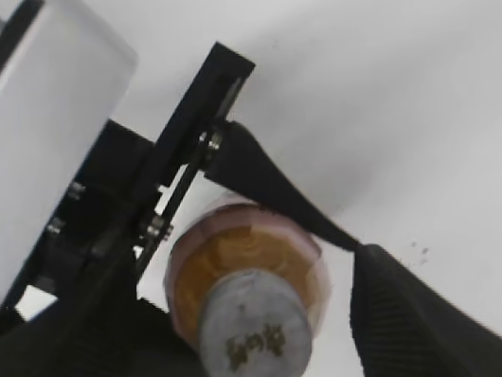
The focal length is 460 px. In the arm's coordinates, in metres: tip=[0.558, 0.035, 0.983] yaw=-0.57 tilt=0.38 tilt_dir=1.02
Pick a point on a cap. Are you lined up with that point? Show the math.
Cap: pixel (257, 345)
Spot straight below the gripper: (247, 282)
Gap right in the picture ≈ 0.002 m
Gap up in the picture ≈ -0.014 m
Picture right, in the arm's axes = (cos(yaw), sin(yaw)) = (cos(-0.57), sin(-0.57)) = (0.842, -0.540)
Picture up, in the arm's axes = (-sin(yaw), cos(yaw)) = (0.540, 0.842)
Move = gap right × picture right + gap up × picture up = 0.002 × (0.842, -0.540) + (-0.014) × (0.540, 0.842) = (-0.006, -0.013) m
Target = tip + move = (0.558, 0.035) + (-0.006, -0.013) = (0.552, 0.022) m
Distance to move = √((-0.006)² + (-0.013)²) = 0.014 m
Lined up (within 0.02 m)? 0.014 < 0.02, so yes
